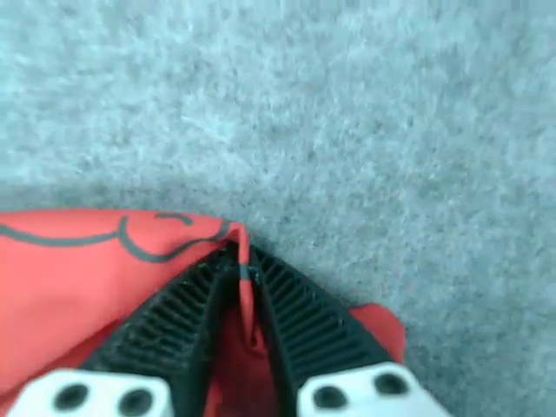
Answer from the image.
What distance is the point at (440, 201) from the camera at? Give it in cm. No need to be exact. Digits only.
13
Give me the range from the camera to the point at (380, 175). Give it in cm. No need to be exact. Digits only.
13
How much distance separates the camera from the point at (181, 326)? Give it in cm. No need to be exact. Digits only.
9
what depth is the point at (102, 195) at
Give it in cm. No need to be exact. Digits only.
13
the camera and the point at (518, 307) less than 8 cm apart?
no
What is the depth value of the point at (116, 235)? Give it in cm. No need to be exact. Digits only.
12
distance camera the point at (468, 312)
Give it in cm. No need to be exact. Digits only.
14
